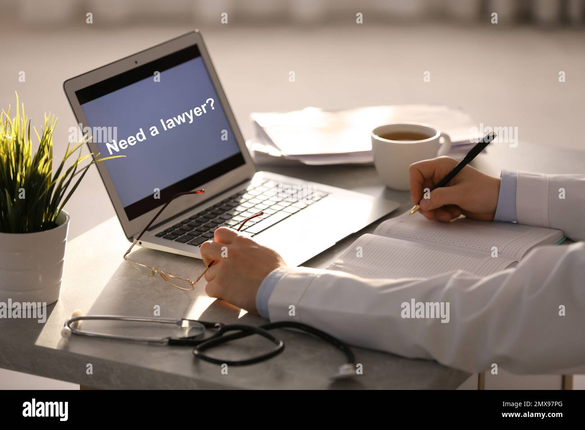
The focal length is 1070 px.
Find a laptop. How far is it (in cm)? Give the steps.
Pixel: (199, 154)
Endpoints: (68, 79), (330, 245)
Apparent size = sqrt((330 - 68)^2 + (245 - 79)^2) = 310 px
Real size ≈ 37.0 cm
Depth = focal length * real size / apparent size = 1070 * 37.0 / 310 = 127.7 cm
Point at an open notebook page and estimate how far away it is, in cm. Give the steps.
Pixel: (470, 233)
Endpoints: (379, 226), (558, 240)
Apparent size = sqrt((558 - 379)^2 + (240 - 226)^2) = 180 px
Real size ≈ 20.2 cm
Depth = focal length * real size / apparent size = 1070 * 20.2 / 180 = 120.1 cm
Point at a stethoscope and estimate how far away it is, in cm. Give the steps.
Pixel: (215, 339)
Endpoints: (65, 323), (351, 351)
Apparent size = sqrt((351 - 65)^2 + (351 - 323)^2) = 287 px
Real size ≈ 27.0 cm
Depth = focal length * real size / apparent size = 1070 * 27.0 / 287 = 100.7 cm
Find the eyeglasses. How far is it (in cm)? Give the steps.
Pixel: (167, 274)
Endpoints: (145, 275), (261, 212)
Apparent size = sqrt((261 - 145)^2 + (275 - 212)^2) = 132 px
Real size ≈ 14.1 cm
Depth = focal length * real size / apparent size = 1070 * 14.1 / 132 = 114.3 cm
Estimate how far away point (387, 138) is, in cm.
142.1
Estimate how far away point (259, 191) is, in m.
1.347
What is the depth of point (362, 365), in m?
0.987
